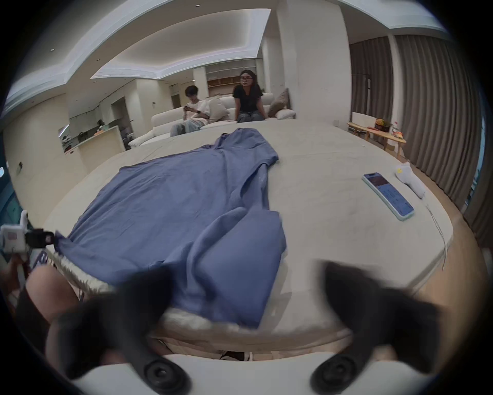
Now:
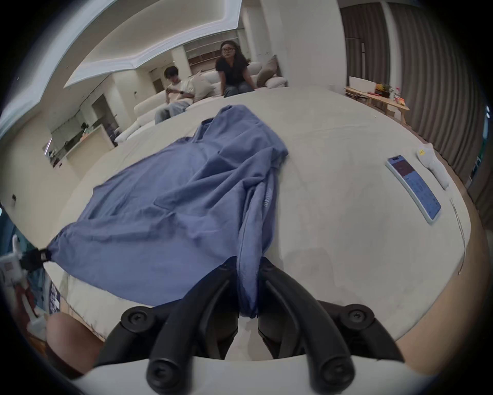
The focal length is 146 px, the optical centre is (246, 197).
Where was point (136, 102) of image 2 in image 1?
[154, 112]
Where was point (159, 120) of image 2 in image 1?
[175, 133]
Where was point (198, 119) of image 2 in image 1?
[215, 134]
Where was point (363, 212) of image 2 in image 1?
[336, 204]
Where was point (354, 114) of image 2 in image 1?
[346, 144]
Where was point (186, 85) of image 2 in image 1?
[203, 106]
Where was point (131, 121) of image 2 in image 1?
[146, 129]
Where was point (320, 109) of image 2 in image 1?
[317, 138]
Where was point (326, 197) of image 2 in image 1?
[309, 193]
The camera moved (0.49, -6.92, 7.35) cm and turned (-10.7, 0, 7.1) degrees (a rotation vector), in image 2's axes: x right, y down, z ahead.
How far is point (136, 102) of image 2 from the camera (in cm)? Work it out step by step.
In image 1: (154, 112)
Lens distortion: too large to triangulate
Depth by eye ≈ 349.6 cm
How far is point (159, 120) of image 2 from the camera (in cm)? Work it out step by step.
In image 1: (175, 133)
Lens distortion: too large to triangulate
Depth by eye ≈ 144.1 cm
